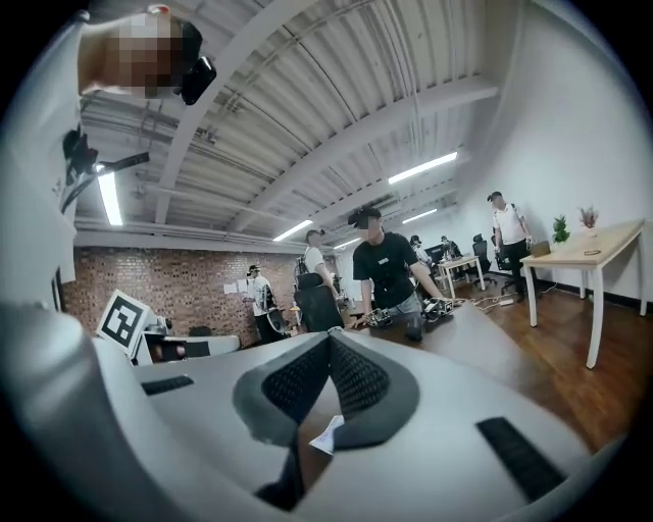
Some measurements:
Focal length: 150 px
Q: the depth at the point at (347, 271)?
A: approximately 5.06 m
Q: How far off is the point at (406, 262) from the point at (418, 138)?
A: approximately 2.41 m
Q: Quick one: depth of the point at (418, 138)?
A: approximately 1.95 m
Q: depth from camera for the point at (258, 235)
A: approximately 4.34 m
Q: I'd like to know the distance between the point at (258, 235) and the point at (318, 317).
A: approximately 3.73 m
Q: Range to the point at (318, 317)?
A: approximately 1.45 m
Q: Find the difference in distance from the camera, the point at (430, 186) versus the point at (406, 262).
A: approximately 2.76 m
